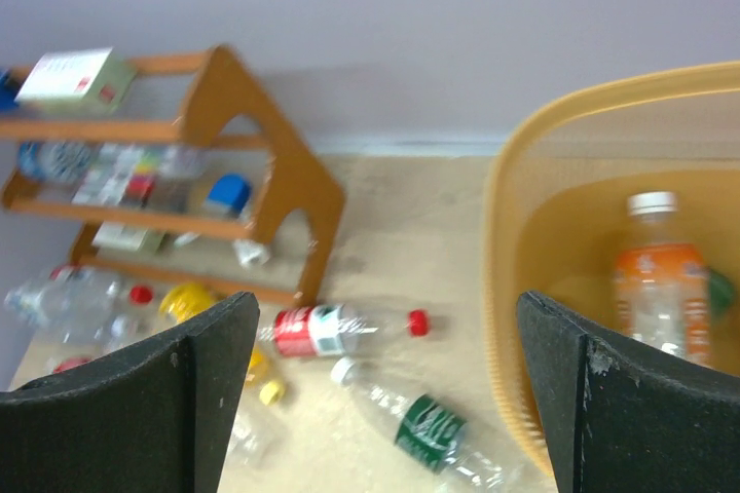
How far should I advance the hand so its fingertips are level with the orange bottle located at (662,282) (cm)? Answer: 11.2 cm from the fingertips.
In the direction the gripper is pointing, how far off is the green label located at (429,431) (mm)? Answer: Looks like 60 mm.
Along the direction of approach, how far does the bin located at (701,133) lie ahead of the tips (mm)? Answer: 177 mm or so.
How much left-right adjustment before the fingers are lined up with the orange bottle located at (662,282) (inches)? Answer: That's 8.3 in right.
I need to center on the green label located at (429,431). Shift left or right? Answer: I'm going with right.
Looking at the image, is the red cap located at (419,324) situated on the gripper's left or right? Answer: Looks like right.
